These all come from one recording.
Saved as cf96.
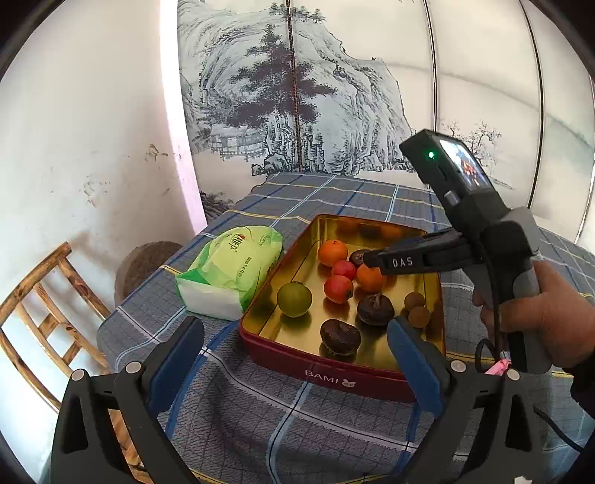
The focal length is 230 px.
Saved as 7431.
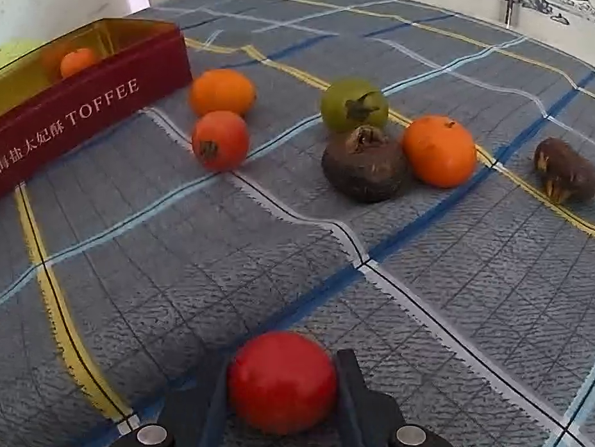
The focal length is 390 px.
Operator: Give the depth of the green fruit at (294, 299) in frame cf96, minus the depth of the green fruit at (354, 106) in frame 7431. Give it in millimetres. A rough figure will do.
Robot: 36 mm
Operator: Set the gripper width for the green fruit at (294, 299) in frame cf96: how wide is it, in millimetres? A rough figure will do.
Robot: 38 mm
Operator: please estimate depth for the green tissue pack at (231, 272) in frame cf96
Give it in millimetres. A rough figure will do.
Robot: 233 mm
